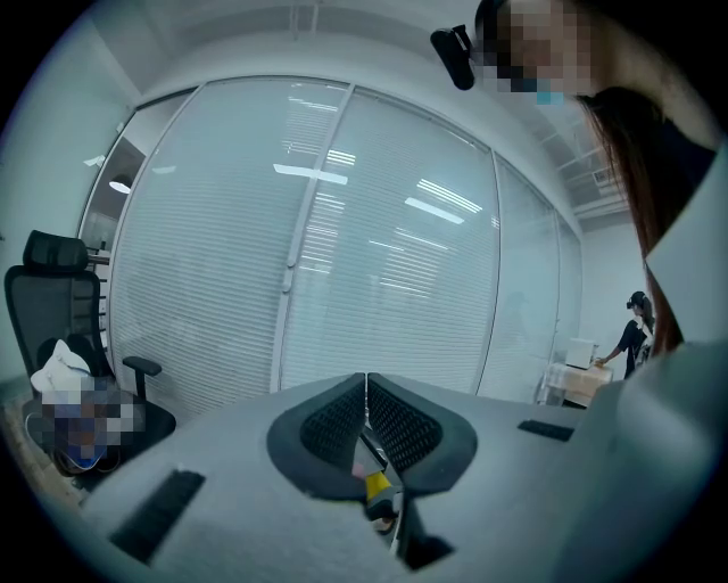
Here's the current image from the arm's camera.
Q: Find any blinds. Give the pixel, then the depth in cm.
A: (341, 228), 67.5 centimeters
